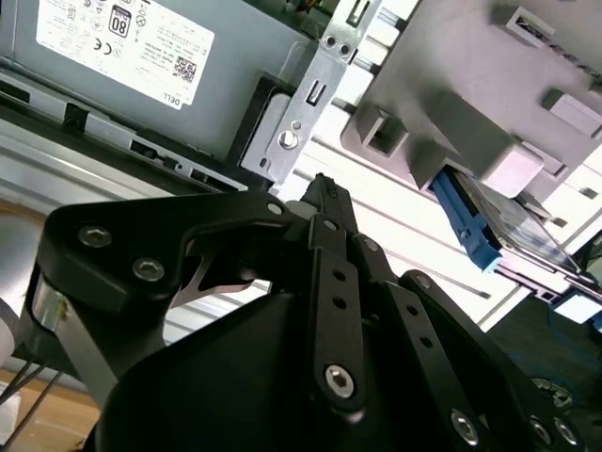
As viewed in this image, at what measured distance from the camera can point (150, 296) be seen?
0.07m

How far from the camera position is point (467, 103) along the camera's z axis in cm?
29.8

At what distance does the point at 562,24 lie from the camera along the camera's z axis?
29.2 cm

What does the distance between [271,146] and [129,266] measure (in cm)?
12.5

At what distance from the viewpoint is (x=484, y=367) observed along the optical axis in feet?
0.30

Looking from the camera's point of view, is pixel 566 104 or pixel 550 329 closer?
pixel 566 104

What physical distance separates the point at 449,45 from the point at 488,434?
31.6cm

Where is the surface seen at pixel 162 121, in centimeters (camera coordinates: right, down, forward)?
(-7.2, -5.4, 19.5)

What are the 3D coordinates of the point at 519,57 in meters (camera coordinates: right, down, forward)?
(0.183, -0.138, 0.307)

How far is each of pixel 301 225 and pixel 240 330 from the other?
5.3 centimetres

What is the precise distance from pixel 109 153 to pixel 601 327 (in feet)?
1.09

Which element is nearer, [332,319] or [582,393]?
[332,319]

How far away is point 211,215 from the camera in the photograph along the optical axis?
0.10 meters

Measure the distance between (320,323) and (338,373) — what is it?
11 mm

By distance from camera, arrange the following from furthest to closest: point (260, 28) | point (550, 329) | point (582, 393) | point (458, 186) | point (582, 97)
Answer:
point (582, 393)
point (550, 329)
point (582, 97)
point (458, 186)
point (260, 28)

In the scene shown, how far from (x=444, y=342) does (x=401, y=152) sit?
28.0 centimetres

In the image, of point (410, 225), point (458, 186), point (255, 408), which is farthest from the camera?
point (410, 225)

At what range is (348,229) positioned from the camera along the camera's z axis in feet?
0.43

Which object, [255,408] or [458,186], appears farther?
[458,186]

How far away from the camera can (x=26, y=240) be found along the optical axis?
1.309 feet

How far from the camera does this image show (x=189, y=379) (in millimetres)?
60

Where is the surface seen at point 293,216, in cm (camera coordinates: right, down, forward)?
(-0.2, -0.3, 12.5)

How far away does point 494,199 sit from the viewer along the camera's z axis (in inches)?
12.15
